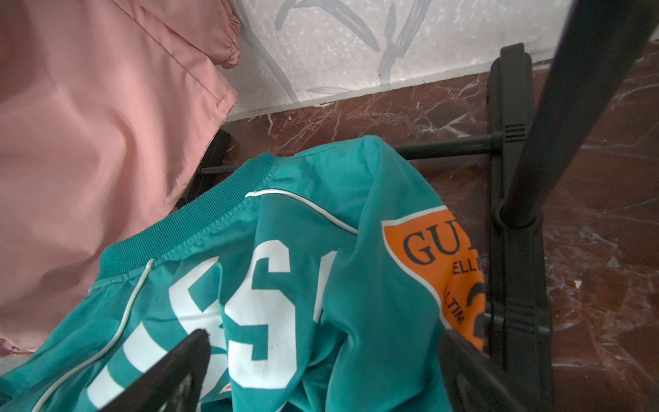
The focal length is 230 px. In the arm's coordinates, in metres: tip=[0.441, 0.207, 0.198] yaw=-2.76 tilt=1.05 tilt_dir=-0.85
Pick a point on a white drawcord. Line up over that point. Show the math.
White drawcord: at (51, 389)
Spot straight below the gripper: (414, 340)
Error right in the image: about -0.218 m
Error up in the image: about -0.031 m
Image right, in the arm's axes = (cos(yaw), sin(yaw)) = (cos(-2.76), sin(-2.76)) = (-0.928, -0.372)
Image up, in the arm's axes = (-sin(yaw), cos(yaw)) = (0.372, -0.928)
Move = error right * image right + error up * image up = -0.218 * (-0.928, -0.372) + (-0.031) * (0.372, -0.928) = (0.191, 0.110) m
Target = tip + move = (0.441, 0.207) + (0.191, 0.110) = (0.632, 0.317) m
Distance to move = sqrt(0.191^2 + 0.110^2) = 0.220 m
Lined up before moving (within 0.02 m)? 0.220 >= 0.02, so no
